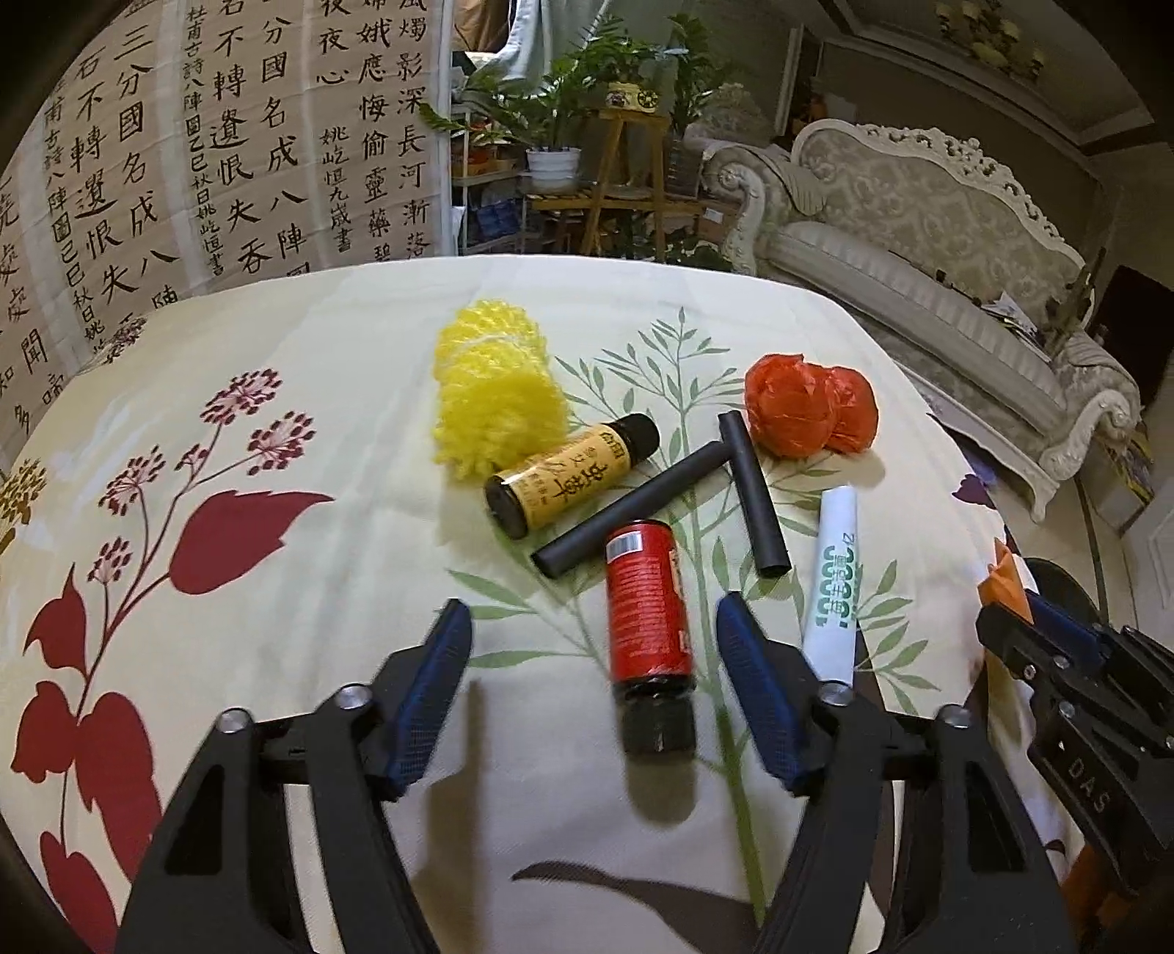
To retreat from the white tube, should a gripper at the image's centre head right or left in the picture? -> left
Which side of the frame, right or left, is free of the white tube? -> left
